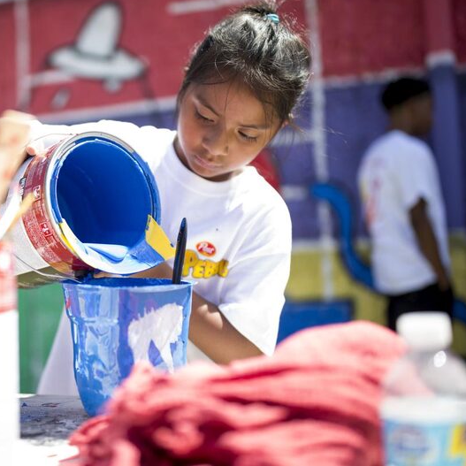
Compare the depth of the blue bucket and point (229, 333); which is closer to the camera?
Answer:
the blue bucket
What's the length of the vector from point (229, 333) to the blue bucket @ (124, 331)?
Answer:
~0.38 m
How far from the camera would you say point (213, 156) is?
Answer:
~1.49 m
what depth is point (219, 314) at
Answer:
~1.43 m
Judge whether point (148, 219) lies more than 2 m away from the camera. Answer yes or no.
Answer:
no
